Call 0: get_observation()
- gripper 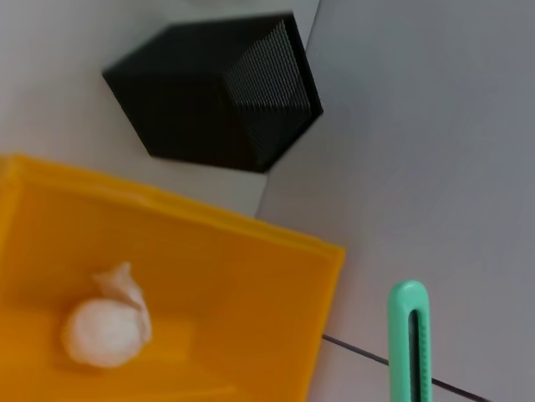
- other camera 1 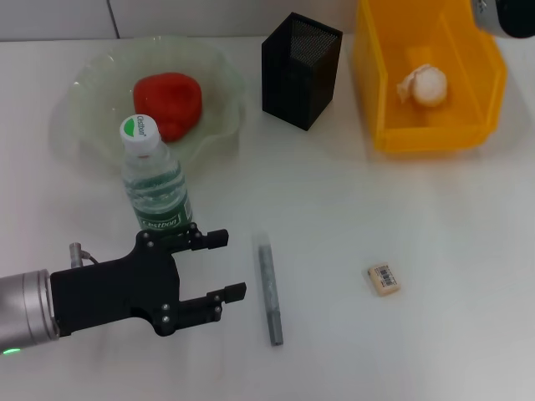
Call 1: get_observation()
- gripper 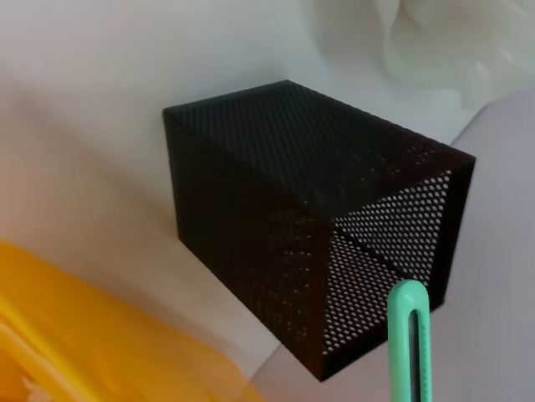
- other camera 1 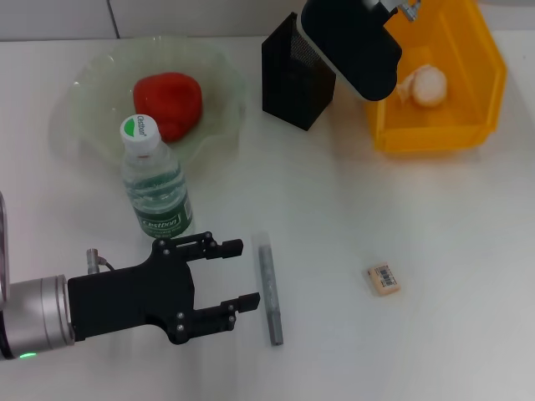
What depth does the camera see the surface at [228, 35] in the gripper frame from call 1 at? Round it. 23 cm
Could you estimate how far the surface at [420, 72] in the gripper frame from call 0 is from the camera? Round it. 40 cm
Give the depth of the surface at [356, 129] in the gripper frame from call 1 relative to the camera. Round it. 20 cm
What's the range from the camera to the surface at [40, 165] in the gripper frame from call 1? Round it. 20 cm
